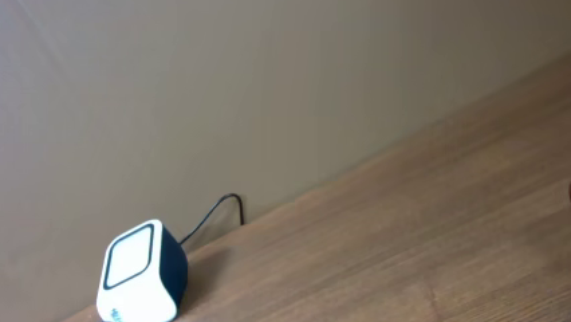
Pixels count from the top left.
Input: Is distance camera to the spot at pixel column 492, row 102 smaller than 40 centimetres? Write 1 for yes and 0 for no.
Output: 0
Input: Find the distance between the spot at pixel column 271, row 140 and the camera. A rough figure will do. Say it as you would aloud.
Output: sixty-two centimetres
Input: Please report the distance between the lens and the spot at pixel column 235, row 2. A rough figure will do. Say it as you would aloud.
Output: fifty-six centimetres
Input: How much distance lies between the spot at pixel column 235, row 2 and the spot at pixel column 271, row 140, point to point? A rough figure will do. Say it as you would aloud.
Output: eighteen centimetres
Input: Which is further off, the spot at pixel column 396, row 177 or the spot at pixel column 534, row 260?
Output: the spot at pixel column 396, row 177
